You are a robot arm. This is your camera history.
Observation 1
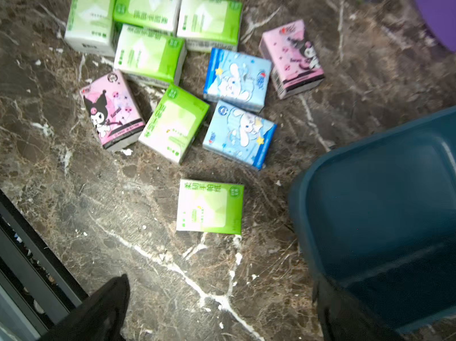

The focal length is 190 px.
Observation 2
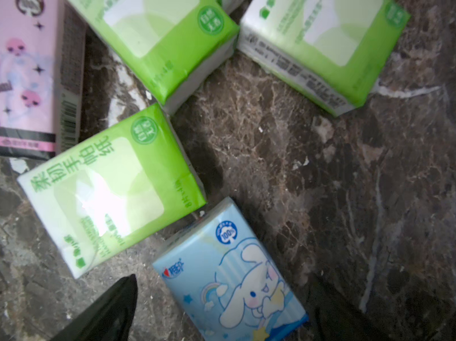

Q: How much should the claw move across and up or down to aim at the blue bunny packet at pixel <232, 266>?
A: Right 0.006 m, then up 0.006 m.
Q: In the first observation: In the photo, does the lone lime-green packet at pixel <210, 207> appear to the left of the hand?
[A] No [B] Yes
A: B
